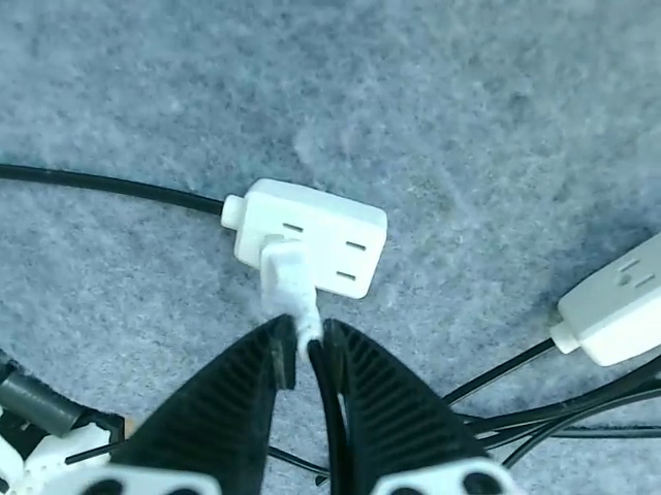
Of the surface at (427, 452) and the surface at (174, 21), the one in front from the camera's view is the surface at (427, 452).
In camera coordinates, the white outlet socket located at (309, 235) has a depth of 160mm.
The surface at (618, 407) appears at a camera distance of 199mm.
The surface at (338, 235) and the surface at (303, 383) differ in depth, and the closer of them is the surface at (338, 235).
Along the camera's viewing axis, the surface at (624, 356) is 165mm out.
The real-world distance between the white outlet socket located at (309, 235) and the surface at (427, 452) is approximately 90mm.
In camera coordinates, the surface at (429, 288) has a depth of 183mm.
